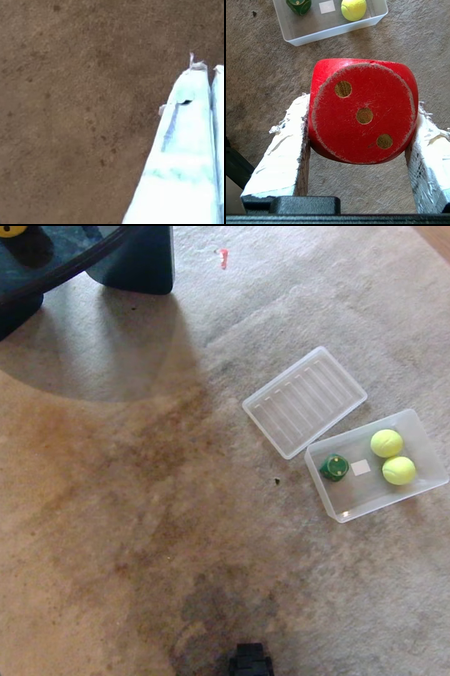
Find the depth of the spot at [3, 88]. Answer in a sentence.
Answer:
It's about 61 centimeters away.
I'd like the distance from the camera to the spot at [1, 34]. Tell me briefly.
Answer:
About 61 centimeters.
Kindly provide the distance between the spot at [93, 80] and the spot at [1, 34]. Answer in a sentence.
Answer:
It's about 13 centimeters.
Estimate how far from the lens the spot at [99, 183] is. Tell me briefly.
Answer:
Maybe 59 centimeters.
